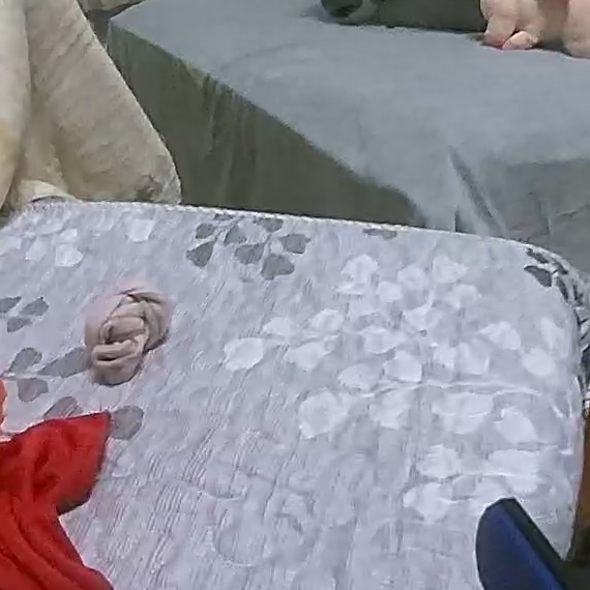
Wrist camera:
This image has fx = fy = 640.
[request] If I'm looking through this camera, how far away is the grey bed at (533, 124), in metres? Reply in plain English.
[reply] The camera sees the grey bed at (533, 124) at a depth of 0.672 m.
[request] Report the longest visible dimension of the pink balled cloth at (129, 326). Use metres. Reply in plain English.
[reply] The longest measurement of the pink balled cloth at (129, 326) is around 0.056 m.
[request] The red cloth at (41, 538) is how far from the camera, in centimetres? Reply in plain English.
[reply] The red cloth at (41, 538) has a depth from the camera of 22.8 cm.
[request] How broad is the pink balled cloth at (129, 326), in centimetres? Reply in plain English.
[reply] To fit around the pink balled cloth at (129, 326), the fingers should spread 3.6 cm.
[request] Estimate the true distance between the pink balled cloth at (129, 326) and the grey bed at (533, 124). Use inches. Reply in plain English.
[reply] Straight-line distance, the pink balled cloth at (129, 326) to the grey bed at (533, 124): 23.4 in.
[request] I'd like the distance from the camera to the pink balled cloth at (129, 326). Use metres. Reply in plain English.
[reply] The pink balled cloth at (129, 326) appears at a camera distance of 0.335 m.
